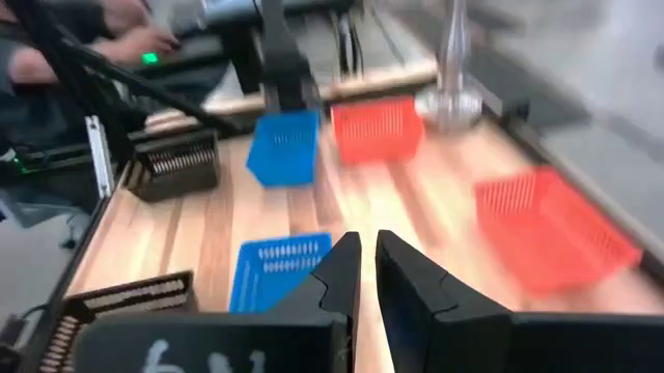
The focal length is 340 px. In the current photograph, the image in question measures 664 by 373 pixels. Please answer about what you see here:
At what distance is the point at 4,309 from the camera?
151.6cm

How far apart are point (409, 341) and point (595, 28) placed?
3676mm

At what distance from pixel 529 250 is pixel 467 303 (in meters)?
0.409

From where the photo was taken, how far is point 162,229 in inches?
21.35

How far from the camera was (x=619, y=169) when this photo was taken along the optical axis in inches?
62.44

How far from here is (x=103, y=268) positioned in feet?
1.638

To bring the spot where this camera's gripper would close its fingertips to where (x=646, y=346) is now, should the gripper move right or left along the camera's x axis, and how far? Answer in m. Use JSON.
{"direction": "right", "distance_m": 0.022}

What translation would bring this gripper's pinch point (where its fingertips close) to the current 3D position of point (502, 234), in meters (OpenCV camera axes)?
(0.197, 0.038, 0.308)

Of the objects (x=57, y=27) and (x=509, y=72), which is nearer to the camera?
(x=57, y=27)

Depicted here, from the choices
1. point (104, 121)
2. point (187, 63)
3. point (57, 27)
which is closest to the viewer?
point (57, 27)

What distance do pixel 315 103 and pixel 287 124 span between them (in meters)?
0.107

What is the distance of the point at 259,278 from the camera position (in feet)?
1.435

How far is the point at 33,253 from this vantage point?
1.756m

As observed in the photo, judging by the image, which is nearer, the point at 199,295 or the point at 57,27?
the point at 199,295

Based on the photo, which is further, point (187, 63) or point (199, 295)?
point (187, 63)

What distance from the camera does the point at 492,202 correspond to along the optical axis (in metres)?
0.450

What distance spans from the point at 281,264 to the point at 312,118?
29.9cm

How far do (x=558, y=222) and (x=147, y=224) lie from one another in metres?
0.607

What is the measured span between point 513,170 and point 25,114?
131.4 centimetres

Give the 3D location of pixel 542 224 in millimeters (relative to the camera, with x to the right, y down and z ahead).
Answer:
(265, 45, 430)

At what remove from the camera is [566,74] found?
2351 millimetres

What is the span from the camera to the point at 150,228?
54.8 centimetres

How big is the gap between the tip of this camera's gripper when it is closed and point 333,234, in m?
0.379

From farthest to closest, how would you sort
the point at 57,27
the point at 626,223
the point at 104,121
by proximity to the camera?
the point at 104,121, the point at 57,27, the point at 626,223

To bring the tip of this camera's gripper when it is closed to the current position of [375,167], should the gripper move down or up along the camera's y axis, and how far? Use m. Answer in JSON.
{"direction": "up", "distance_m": 0.057}

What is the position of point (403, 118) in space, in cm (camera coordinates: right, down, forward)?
(12.5, -13.3, 62.8)

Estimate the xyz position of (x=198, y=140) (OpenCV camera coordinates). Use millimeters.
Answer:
(-281, -101, 686)
